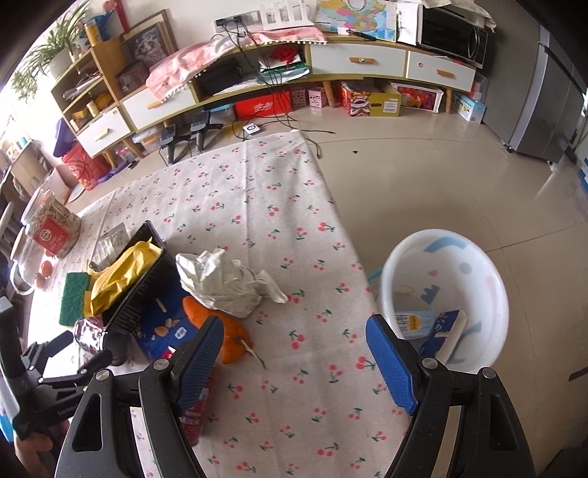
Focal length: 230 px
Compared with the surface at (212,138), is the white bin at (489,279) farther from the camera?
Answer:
no
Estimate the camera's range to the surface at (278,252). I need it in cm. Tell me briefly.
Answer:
Measured from the camera, the surface at (278,252) is 24.2 centimetres away.
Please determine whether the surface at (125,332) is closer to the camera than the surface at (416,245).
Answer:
yes
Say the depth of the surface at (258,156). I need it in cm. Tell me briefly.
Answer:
The surface at (258,156) sits 32.1 centimetres from the camera.
